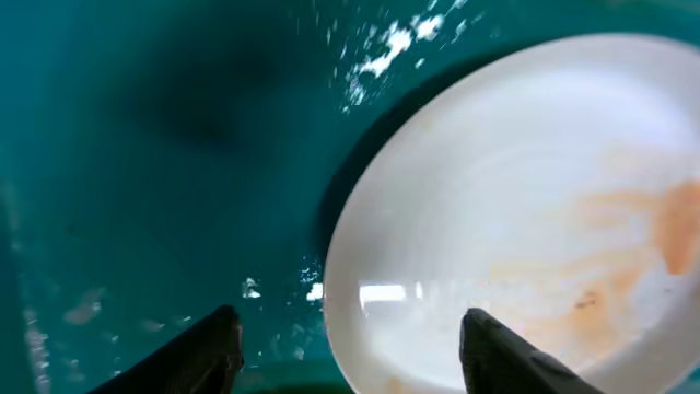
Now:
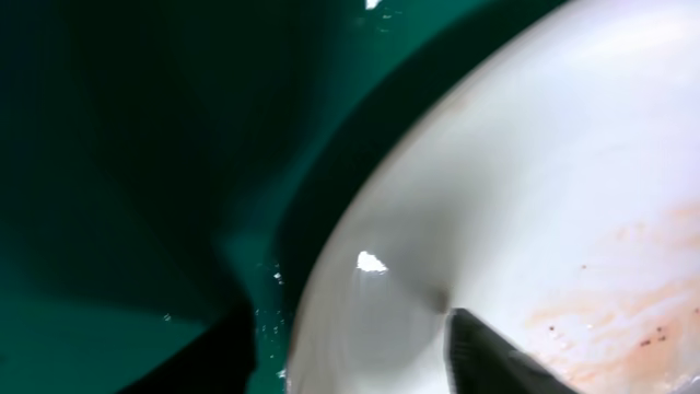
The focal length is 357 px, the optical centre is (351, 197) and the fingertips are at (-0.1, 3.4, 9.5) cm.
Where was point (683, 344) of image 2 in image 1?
[610, 308]
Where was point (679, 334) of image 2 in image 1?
[605, 300]
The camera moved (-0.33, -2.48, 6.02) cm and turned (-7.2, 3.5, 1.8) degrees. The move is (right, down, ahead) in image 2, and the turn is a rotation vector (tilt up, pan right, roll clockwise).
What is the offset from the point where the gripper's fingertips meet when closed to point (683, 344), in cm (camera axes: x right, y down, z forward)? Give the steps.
In image 1: (610, 308)
Lens distortion: small
Corrected for the turn = (610, 308) rotated by (7.2, -3.5, -1.8) degrees = (574, 250)
Disparity in x = 574 - 683 = -109 px
Pixels from centre = 574 - 351 = 223 px
Depth = (focal length × move right - pixels from centre × move ahead) / disparity = (357 × (-0.33) - 223 × 6.02) / (-109) = (-117.81 - 1342.46) / (-109) = -1460.27 / (-109) = 13.4 cm
Right of the camera ≈ 12.6 cm
Down from the camera ≈ 5.6 cm
Offset = (right, down, depth) - fingertips = (12.6, 5.6, 13.4) - (-0.1, 3.4, 9.5) = (12.7, 2.2, 3.9) cm
Would the fingertips close on that exact spot? no
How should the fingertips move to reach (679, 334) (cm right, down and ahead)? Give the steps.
In image 1: (605, 300)
Lens distortion: small
Corrected for the turn = (605, 300) rotated by (7.2, -3.5, -1.8) degrees = (570, 243)
Disparity in x = 570 - 679 = -109 px
Pixels from centre = 570 - 351 = 219 px
Depth = (focal length × move right - pixels from centre × move ahead) / disparity = (357 × (-0.33) - 219 × 6.02) / (-109) = (-117.81 - 1318.38) / (-109) = -1436.19 / (-109) = 13.2 cm
Right of the camera ≈ 12.3 cm
Down from the camera ≈ 5.1 cm
Offset = (right, down, depth) - fingertips = (12.3, 5.1, 13.2) - (-0.1, 3.4, 9.5) = (12.4, 1.7, 3.7) cm
Would the fingertips close on that exact spot? no
